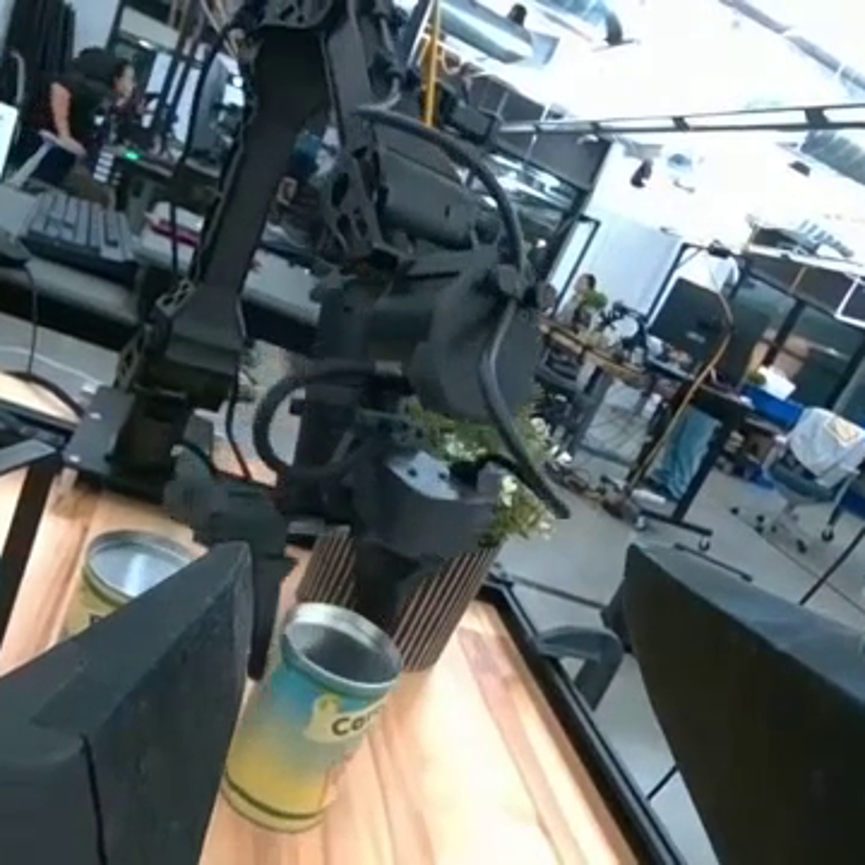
Q1. Give me the side offset to the yellow-sided can at pixel column 133, row 561, measured from the fingertips. I need it in cm.
A1. Left by 13.3cm.

Q2. How far ahead, along the approach direction, is the yellow-sided can at pixel column 133, row 561 from the gripper fingers (cm)?
A2. 24.9cm.

